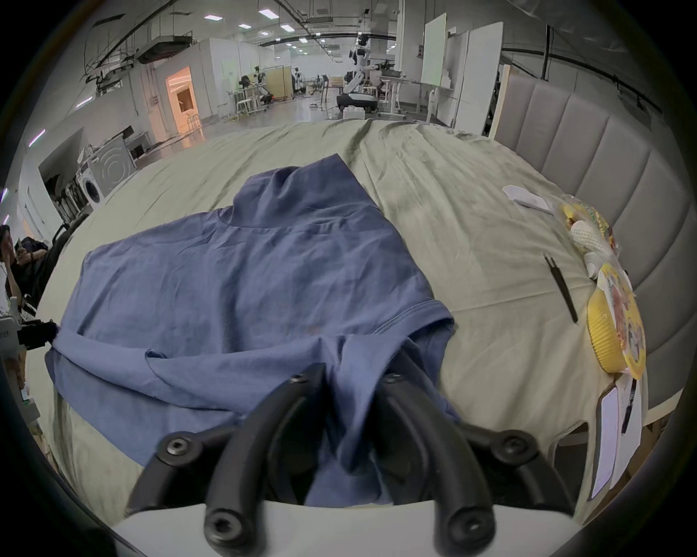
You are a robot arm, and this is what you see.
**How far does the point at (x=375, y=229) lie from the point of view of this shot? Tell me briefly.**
Estimated at 21.7 cm.

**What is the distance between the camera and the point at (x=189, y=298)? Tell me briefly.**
About 17.1 cm from the camera.

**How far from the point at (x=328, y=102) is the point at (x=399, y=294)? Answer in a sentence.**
They're about 535.4 cm apart.

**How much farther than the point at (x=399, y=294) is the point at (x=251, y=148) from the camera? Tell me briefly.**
Close to 25.5 cm.

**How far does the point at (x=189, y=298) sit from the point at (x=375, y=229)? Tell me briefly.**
Around 21.2 cm.

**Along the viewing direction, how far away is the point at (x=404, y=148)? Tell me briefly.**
39.8 cm.

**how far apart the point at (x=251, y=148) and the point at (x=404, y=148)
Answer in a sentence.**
It comes to 38.3 cm.

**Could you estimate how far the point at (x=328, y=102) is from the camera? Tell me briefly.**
Maybe 359.3 cm.

